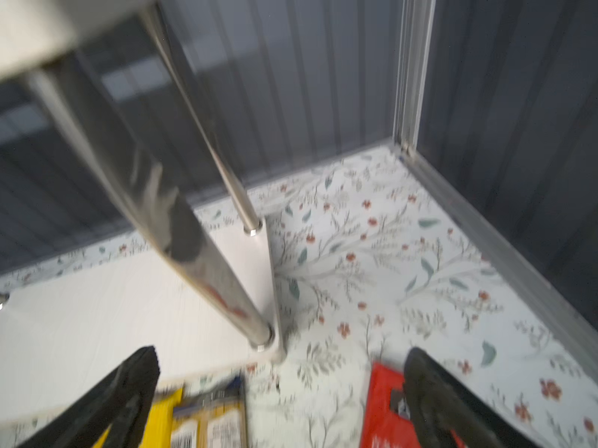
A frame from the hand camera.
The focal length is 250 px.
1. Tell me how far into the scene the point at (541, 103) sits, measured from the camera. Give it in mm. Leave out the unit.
298
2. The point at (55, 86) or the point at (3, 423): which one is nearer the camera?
point at (55, 86)
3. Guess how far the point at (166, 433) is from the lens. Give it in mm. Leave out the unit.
279
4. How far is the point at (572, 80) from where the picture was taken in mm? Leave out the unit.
266
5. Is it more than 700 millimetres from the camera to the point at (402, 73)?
No
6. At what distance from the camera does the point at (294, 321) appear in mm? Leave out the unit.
351
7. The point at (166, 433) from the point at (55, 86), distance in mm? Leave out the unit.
339
